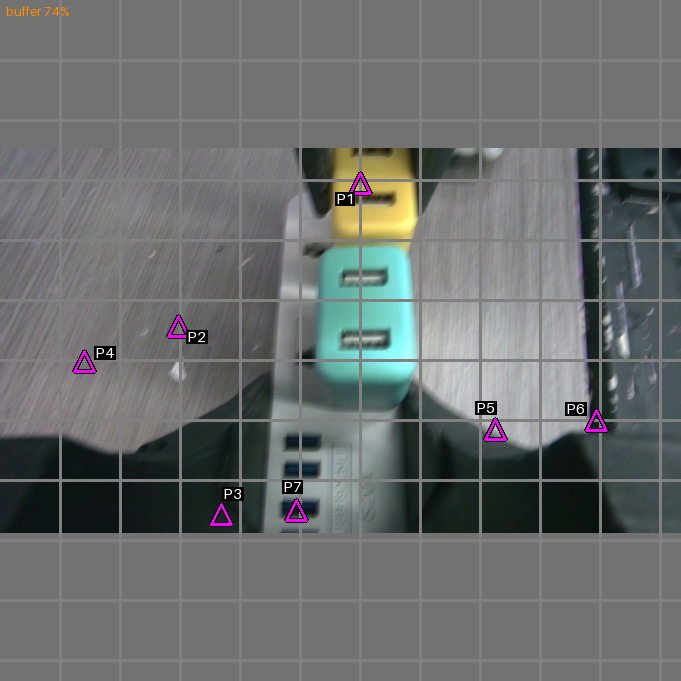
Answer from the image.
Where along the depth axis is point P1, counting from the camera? 10.5 cm
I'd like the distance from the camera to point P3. 8.0 cm
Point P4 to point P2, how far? 4.6 cm
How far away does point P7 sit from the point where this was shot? 11.5 cm
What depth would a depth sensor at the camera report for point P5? 15.5 cm
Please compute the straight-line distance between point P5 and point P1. 11.9 cm
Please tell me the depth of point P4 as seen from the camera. 16.4 cm
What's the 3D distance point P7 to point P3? 4.1 cm
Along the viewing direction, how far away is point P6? 15.8 cm
